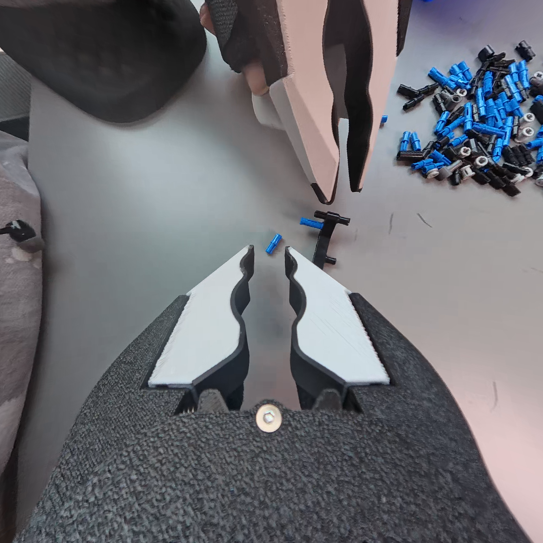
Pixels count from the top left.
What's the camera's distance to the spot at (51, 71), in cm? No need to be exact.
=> 18
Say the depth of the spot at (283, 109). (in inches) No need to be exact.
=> 4
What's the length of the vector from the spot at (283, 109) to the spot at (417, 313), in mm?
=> 152
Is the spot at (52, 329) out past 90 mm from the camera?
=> Yep
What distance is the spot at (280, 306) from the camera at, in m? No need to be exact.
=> 0.16
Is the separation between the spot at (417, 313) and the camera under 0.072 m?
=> Nope
